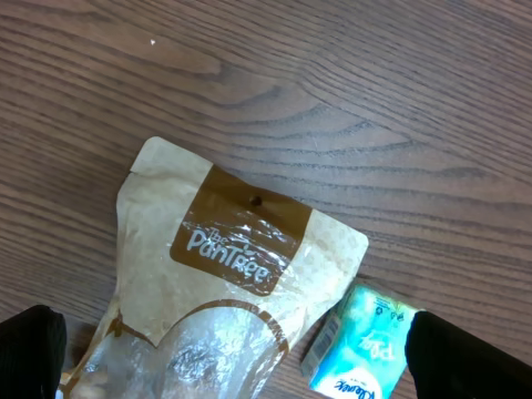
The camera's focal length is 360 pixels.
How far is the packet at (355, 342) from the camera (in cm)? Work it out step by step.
True size ≈ 5.5 cm
Edge pixels: (324, 325), (403, 369)
Size in the image = √((403 − 324)² + (369 − 325)²) = 90 px
Depth = focal length × true size / size in the image = 360 × 5.5 / 90 = 22.0 cm
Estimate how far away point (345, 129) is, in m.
0.232
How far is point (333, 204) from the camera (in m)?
0.238
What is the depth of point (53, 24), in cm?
22.0
